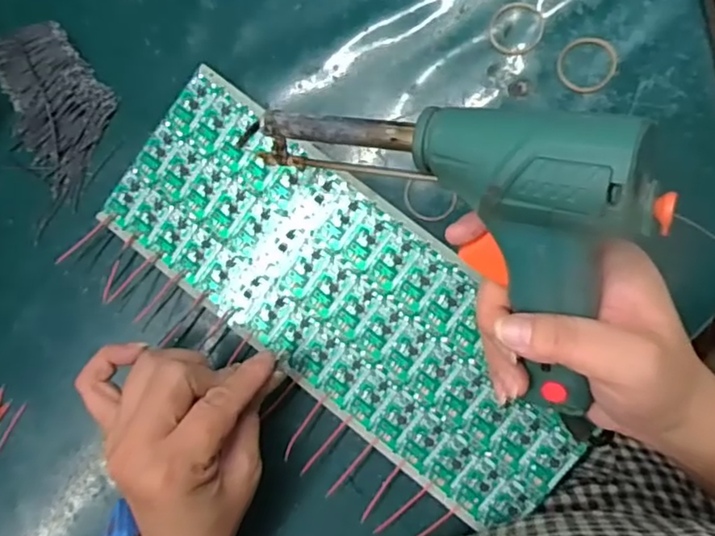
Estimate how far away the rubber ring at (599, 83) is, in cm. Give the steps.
Edges: (556, 65), (617, 65)
Real size ≈ 3.4 cm
Size in the image = 617 − 556 = 61 px
Focal length ≈ 630 px
Depth = focal length × real size / size in the image = 630 × 3.4 / 61 = 35.1 cm
